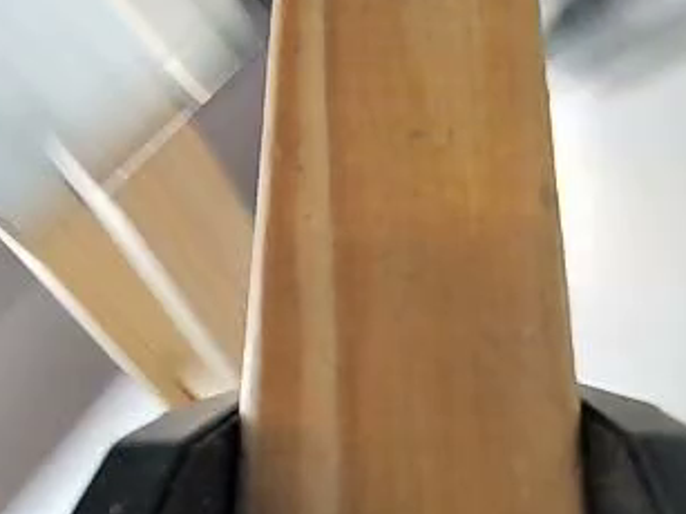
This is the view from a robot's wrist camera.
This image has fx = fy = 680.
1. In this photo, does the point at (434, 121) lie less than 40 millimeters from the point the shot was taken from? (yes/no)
No.
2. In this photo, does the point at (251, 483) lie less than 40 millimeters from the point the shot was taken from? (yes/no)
No.
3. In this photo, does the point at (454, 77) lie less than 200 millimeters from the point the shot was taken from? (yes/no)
Yes.
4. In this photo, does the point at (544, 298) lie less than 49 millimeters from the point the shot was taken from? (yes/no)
No.
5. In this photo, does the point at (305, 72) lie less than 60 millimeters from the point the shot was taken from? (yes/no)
No.
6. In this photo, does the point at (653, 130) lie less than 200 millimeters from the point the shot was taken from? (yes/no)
No.
